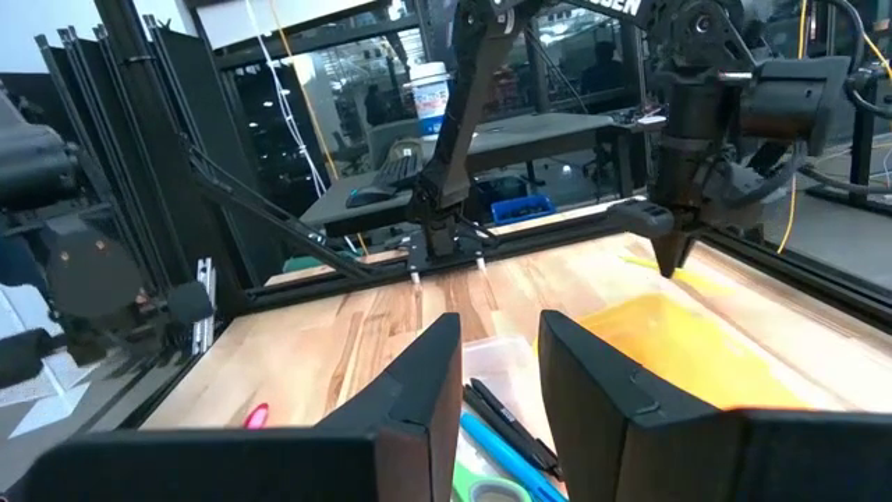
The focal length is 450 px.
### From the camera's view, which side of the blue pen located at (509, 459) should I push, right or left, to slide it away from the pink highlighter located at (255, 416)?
left

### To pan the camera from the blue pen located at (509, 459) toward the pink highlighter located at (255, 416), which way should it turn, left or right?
left

